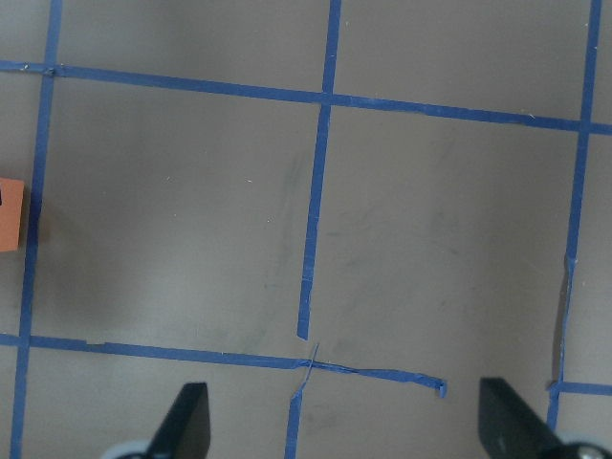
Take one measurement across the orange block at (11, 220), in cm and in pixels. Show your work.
Real size ≈ 6.0 cm
Edges: (11, 180), (11, 250)
Size in the image = 250 - 180 = 70 px
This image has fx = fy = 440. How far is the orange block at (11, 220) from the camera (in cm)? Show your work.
Depth = focal length * real size / size in the image = 440 * 6.0 / 70 = 37.7 cm
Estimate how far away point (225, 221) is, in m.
0.394
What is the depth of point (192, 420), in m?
0.125
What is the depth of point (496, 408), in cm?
13.2
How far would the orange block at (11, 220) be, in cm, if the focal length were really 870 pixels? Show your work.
Depth = focal length * real size / size in the image = 870 * 6.0 / 70 = 74.6 cm
